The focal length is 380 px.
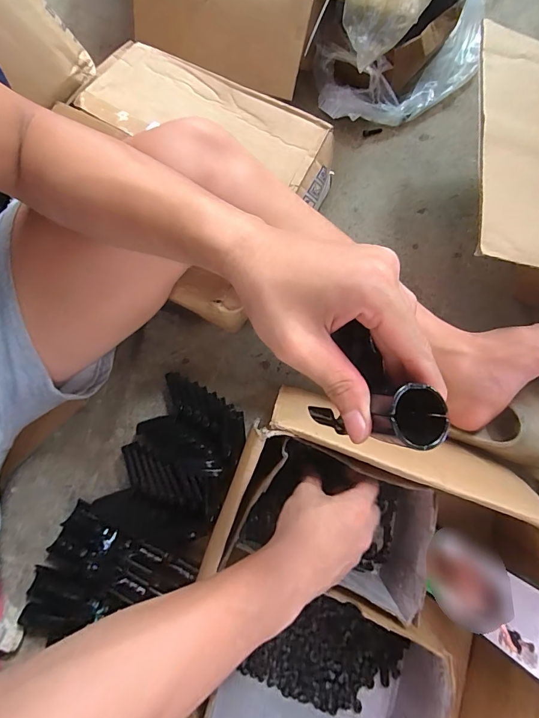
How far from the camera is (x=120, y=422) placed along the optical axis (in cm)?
55.0

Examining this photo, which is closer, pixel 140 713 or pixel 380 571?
pixel 140 713

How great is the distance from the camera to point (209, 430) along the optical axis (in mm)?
511

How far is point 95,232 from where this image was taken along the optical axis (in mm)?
290

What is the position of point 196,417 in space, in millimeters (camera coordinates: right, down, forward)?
(-93, 61, 514)

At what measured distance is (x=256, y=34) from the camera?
1.517ft

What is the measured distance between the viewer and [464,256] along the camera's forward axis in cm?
52.8

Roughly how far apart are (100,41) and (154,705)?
0.93 metres

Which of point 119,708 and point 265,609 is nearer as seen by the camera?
point 119,708

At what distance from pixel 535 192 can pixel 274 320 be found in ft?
1.25

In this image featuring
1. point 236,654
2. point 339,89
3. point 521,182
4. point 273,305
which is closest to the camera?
point 273,305

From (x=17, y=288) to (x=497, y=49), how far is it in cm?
59.1

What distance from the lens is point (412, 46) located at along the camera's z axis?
449mm

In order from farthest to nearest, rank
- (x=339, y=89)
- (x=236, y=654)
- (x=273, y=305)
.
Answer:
(x=339, y=89) > (x=236, y=654) > (x=273, y=305)

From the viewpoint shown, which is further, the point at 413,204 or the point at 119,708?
the point at 413,204

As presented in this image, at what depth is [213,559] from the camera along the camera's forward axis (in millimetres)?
404

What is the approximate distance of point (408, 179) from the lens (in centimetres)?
53.3

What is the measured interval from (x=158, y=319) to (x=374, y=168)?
407 millimetres

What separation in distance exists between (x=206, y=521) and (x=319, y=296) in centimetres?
39.5

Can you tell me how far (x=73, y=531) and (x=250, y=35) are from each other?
0.71 metres

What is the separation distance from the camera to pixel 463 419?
463 mm

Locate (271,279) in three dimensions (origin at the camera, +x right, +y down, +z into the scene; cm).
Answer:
(0.1, -4.7, 20.0)

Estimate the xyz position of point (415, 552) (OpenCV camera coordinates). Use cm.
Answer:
(15.7, 19.2, 45.1)
